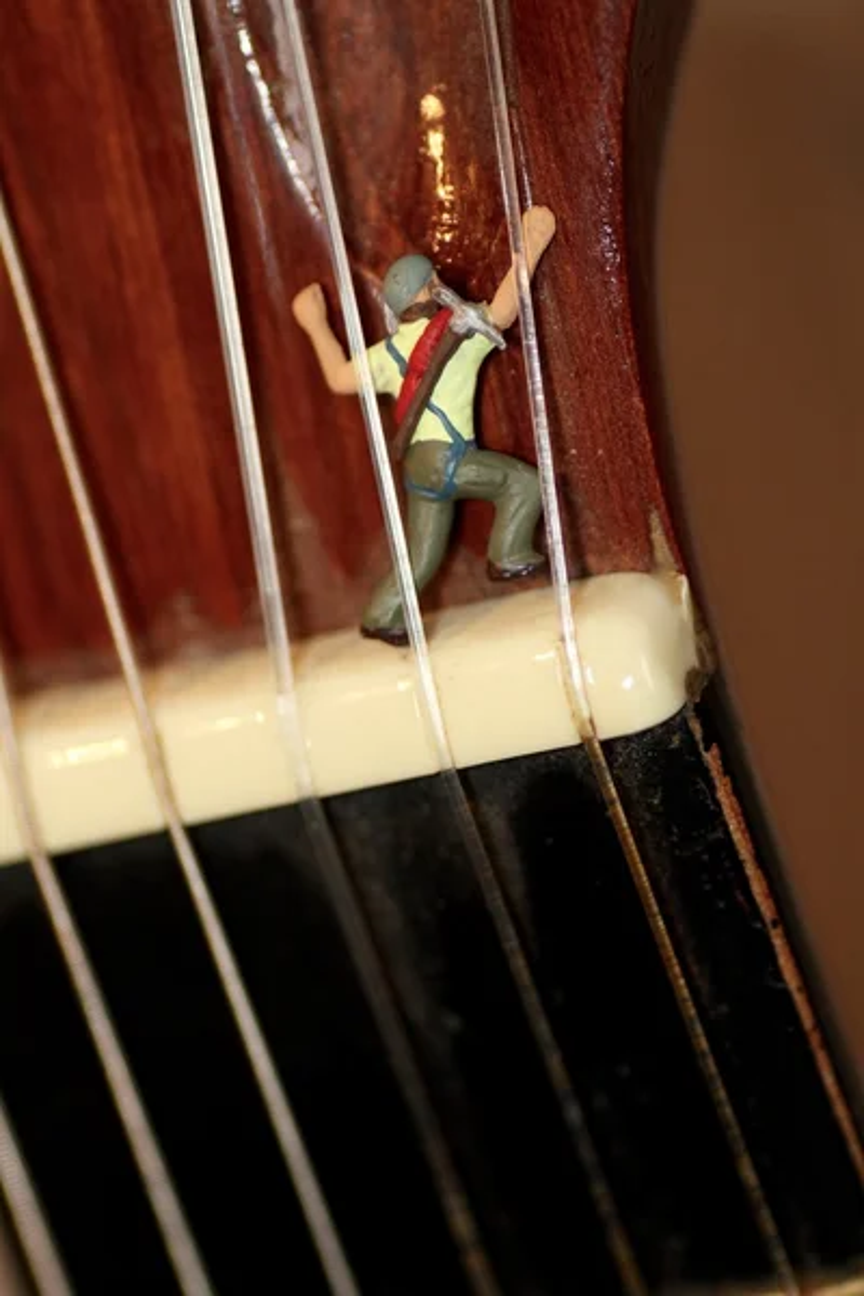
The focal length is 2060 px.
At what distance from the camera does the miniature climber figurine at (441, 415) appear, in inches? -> Looking through the camera, the miniature climber figurine at (441, 415) is about 4.5 inches away.
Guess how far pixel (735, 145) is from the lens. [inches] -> Pixel (735, 145) has a depth from the camera of 6.0 inches.
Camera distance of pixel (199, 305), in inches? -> The image puts pixel (199, 305) at a depth of 4.6 inches.
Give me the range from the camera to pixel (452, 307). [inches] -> Looking through the camera, pixel (452, 307) is about 4.4 inches away.
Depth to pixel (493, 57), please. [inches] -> Pixel (493, 57) has a depth from the camera of 4.4 inches.
